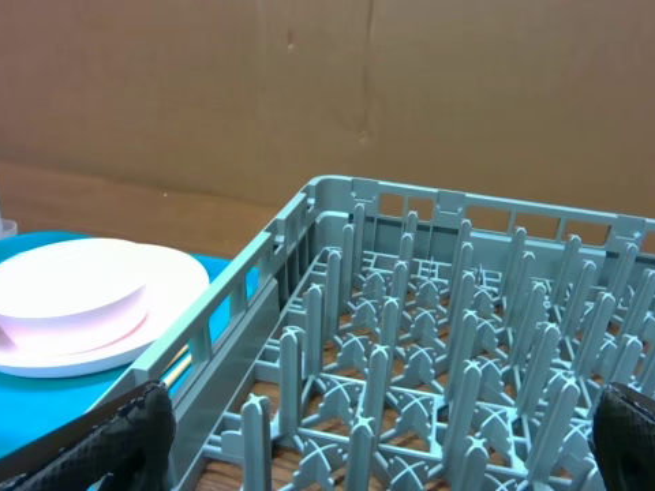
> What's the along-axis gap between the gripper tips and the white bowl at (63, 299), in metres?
0.201m.
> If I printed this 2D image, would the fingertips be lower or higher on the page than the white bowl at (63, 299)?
Lower.
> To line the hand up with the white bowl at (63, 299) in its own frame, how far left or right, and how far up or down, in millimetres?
234mm to the left, then 99mm down.
